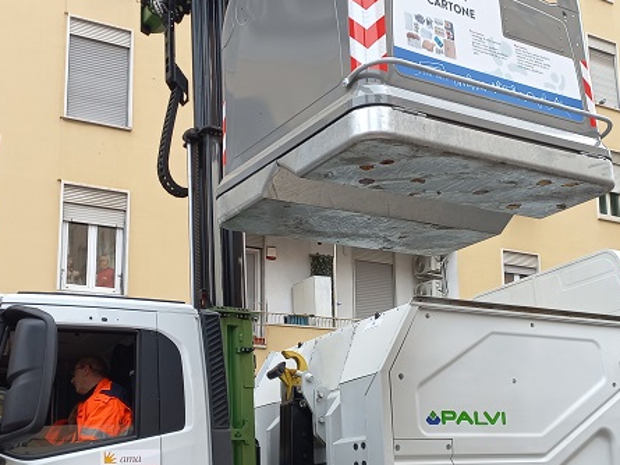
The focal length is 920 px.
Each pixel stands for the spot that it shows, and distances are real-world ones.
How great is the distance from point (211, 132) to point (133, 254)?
8.32 m

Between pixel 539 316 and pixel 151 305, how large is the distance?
8.74ft

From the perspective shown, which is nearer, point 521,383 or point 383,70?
point 383,70

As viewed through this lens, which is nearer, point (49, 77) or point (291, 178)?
point (291, 178)

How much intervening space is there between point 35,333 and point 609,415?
3932mm

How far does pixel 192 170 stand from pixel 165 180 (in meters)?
0.58

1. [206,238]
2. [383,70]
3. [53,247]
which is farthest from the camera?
[53,247]

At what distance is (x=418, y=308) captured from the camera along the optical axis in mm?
5605

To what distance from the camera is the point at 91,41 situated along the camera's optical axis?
14.7 m

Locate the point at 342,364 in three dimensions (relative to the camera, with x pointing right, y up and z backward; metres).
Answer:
(0.21, -0.86, -5.92)

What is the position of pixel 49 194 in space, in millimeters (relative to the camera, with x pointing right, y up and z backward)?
(-3762, 537, -13541)

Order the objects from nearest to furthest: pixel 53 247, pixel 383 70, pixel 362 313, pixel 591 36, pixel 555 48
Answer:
pixel 383 70 → pixel 555 48 → pixel 53 247 → pixel 362 313 → pixel 591 36

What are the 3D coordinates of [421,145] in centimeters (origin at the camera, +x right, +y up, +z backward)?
(50, 38, -414)

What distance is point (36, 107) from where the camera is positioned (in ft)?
45.5

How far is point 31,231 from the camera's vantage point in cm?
1323

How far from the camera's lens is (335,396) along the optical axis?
19.1 ft

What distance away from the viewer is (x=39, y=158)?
13.7m

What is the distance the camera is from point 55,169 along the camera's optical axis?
13.7 m

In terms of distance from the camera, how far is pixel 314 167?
4335mm

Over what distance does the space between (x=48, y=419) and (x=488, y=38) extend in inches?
114

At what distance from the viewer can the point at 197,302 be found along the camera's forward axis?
18.4 feet

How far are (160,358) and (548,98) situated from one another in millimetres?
2443

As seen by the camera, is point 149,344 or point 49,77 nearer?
point 149,344
